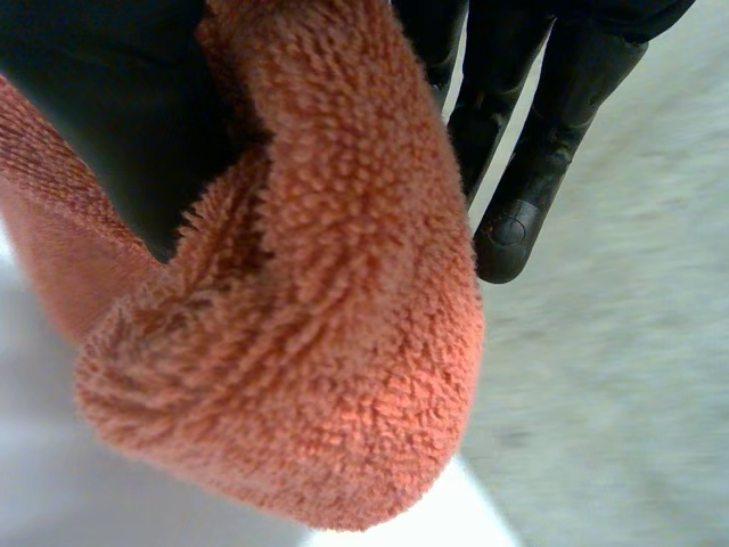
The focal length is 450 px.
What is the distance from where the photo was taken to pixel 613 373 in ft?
1.634

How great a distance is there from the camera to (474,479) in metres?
0.534

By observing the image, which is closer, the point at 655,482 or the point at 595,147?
the point at 655,482

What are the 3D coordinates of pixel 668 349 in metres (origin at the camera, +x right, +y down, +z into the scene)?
(0.333, 0.086, 0.481)

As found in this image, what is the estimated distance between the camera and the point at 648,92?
21.42 inches

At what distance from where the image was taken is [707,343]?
0.467m

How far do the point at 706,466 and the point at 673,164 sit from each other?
328mm

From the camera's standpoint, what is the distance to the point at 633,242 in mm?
517

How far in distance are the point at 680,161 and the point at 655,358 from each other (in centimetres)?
22.9

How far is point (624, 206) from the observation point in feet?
1.735

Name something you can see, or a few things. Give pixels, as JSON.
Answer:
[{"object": "towel", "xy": [308, 298]}]

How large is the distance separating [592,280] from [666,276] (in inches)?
2.93

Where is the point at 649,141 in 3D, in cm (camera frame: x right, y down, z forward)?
(34.6, -15.3, 53.3)

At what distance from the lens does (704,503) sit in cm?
44.2

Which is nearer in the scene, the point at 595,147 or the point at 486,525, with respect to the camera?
the point at 486,525

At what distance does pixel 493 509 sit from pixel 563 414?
137 millimetres

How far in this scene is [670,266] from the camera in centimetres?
49.6
